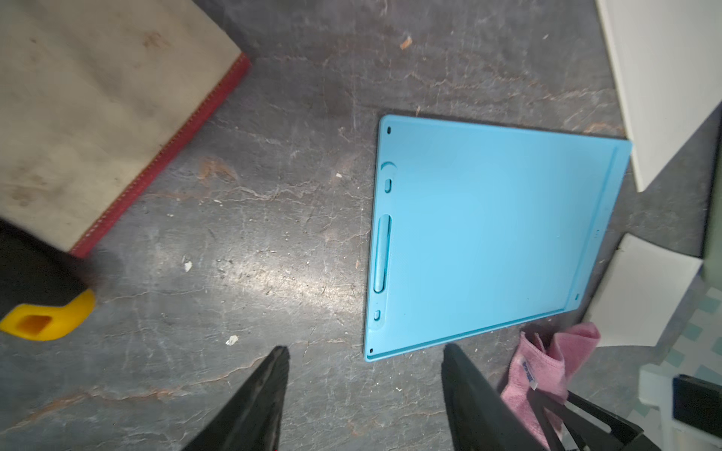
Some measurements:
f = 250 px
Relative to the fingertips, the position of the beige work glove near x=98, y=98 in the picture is higher.
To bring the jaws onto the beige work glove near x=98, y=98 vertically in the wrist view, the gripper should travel 8.3cm up.
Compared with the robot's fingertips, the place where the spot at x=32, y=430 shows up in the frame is lower.
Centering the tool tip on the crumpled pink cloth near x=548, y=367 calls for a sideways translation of 20.3cm to the right.
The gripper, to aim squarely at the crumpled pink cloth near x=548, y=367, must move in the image down.
